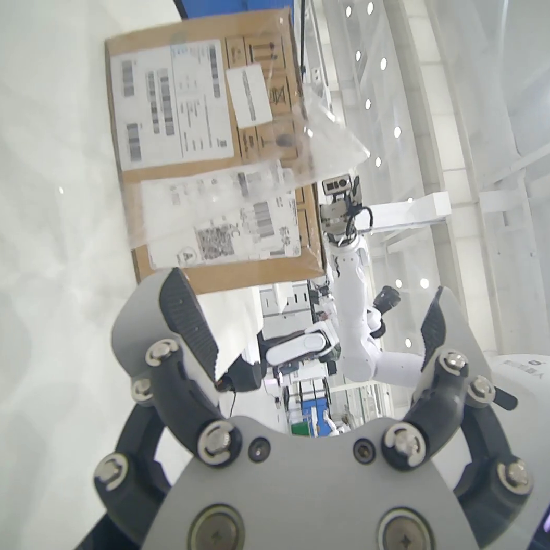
Prompt: If the picture loses rows of pixels from its bottom, does the printed label @ (261, 229) outlast the white label @ (169, 92)?
Response: no

Prompt: In image pixels, stepping by dx = x of the printed label @ (261, 229) minus x of the white label @ (169, 92) moves you which way, left or right?
Response: right

